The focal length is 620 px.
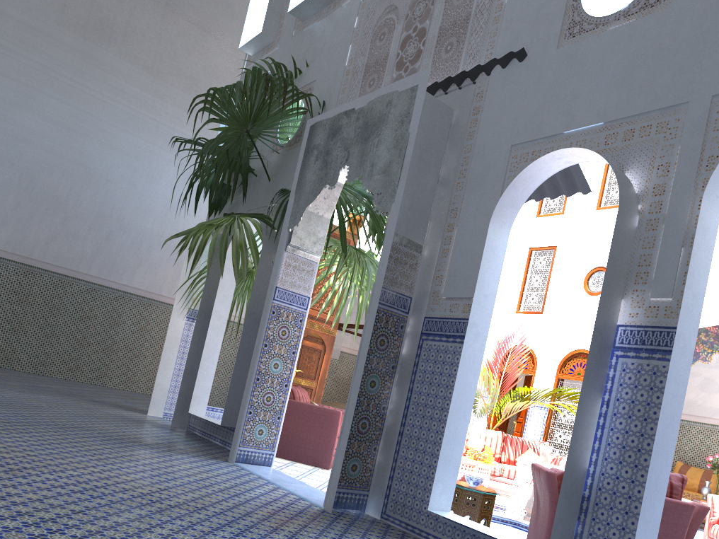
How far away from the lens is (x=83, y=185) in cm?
829

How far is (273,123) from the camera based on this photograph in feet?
18.5

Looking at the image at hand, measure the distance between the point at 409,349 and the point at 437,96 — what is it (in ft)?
5.05

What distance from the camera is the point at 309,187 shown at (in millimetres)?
4166

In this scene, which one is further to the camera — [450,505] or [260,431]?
[260,431]

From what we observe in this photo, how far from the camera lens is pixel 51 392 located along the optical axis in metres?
5.95

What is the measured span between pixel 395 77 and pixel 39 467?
314 cm

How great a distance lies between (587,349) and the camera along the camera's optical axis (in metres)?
7.73

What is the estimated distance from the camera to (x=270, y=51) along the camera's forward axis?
20.3 feet

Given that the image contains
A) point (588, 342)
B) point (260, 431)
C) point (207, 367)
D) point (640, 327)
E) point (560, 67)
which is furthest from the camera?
point (588, 342)

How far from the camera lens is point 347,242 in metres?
7.25

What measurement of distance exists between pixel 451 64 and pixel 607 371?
2.18m

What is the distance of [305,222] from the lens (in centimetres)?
429

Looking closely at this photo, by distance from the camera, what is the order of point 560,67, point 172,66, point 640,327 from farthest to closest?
point 172,66, point 560,67, point 640,327

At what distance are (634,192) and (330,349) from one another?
16.0ft

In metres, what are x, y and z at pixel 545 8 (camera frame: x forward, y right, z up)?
(3.33, 0.93, 1.28)

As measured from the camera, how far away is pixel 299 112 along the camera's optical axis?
5197 mm

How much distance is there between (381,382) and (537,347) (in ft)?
18.2

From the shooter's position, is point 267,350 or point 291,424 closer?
point 267,350

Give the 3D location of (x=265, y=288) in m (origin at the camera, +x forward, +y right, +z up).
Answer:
(4.81, -0.73, -0.15)

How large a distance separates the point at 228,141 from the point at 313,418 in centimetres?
239

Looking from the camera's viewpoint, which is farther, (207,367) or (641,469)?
(207,367)

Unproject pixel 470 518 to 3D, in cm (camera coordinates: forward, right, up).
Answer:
(367, 70, -154)
